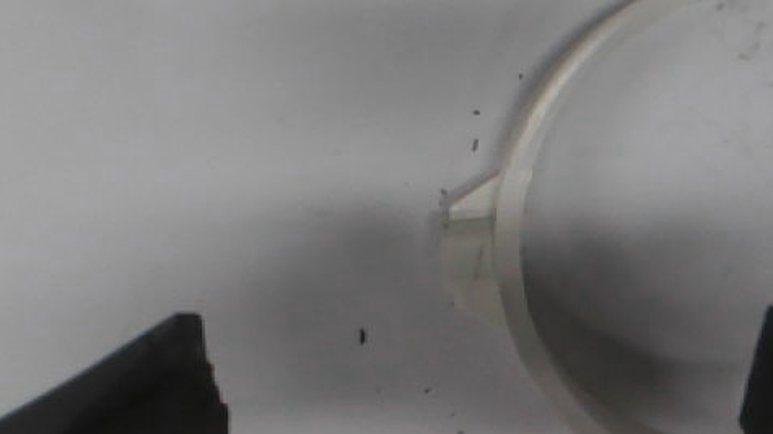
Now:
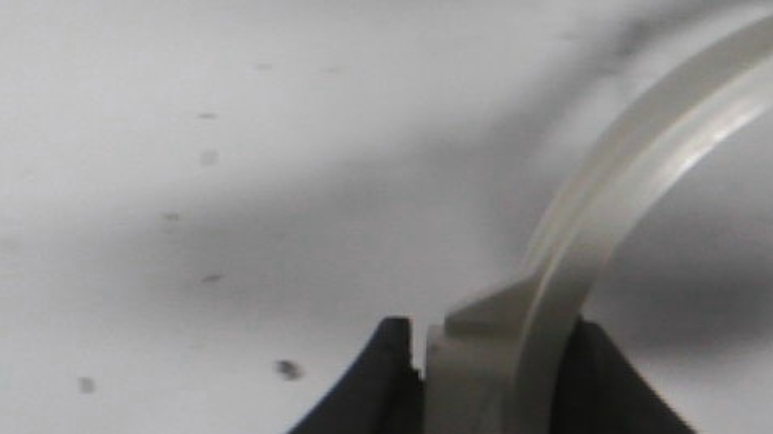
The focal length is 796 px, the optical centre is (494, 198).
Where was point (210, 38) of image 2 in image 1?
[486, 56]
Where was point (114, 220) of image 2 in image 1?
[398, 191]
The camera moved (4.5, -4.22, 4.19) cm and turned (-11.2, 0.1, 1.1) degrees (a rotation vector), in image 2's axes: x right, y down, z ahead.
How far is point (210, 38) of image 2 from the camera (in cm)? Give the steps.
Same point in image 1: (486, 56)
Lens distortion: small
Corrected for the turn = (486, 56) rotated by (11.2, -0.1, -1.1) degrees = (480, -112)
Disparity in x = 480 − 210 = 270 px
Pixels from centre = 480 − 494 = -14 px
Depth = (focal length × move right − pixels from centre × move ahead) / disparity = (796 × 4.5 − (-14) × 4.19) / 270 = (3582 − (-58.66)) / 270 = 3640.66 / 270 = 13.5 cm
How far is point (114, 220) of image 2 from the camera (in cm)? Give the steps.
Same point in image 1: (398, 191)
Lens distortion: small
Corrected for the turn = (398, 191) rotated by (11.2, -0.1, -1.1) degrees = (393, 35)
Disparity in x = 393 − 114 = 279 px
Pixels from centre = 393 − 494 = -101 px
Depth = (focal length × move right − pixels from centre × move ahead) / disparity = (796 × 4.5 − (-101) × 4.19) / 279 = (3582 − (-423.19)) / 279 = 4005.19 / 279 = 14.4 cm
